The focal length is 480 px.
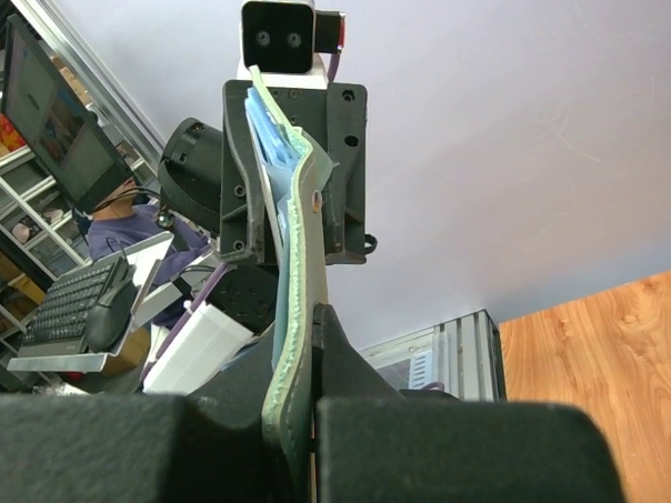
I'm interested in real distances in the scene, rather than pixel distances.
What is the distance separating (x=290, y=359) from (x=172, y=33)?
0.646 metres

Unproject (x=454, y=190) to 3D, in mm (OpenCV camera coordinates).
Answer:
(167, -85, 669)

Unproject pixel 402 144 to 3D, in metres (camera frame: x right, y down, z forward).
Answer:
(0.091, -0.144, 0.646)

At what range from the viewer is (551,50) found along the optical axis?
550 mm

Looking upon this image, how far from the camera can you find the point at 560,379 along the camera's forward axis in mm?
589

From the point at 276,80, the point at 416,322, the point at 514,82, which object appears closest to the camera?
the point at 276,80

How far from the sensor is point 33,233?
12.949 feet

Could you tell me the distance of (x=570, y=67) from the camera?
1.826 feet

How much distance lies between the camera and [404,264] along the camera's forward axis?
75.1cm

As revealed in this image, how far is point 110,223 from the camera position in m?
1.434

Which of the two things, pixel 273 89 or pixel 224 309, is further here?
pixel 224 309

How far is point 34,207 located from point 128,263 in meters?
3.931

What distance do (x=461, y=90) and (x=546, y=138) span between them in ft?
0.409

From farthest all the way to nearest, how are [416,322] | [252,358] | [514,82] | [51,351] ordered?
[416,322] → [51,351] → [514,82] → [252,358]

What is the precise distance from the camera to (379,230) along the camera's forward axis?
725 millimetres

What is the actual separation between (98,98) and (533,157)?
1.986 feet

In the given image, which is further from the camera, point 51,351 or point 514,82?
point 51,351

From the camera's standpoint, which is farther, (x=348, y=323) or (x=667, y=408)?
(x=348, y=323)

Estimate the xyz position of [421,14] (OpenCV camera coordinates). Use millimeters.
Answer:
(100, -275, 554)

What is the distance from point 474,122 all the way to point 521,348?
31.4 cm

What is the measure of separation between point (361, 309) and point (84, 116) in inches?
19.67

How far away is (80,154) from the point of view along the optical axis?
0.631 m

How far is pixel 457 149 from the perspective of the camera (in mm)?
635
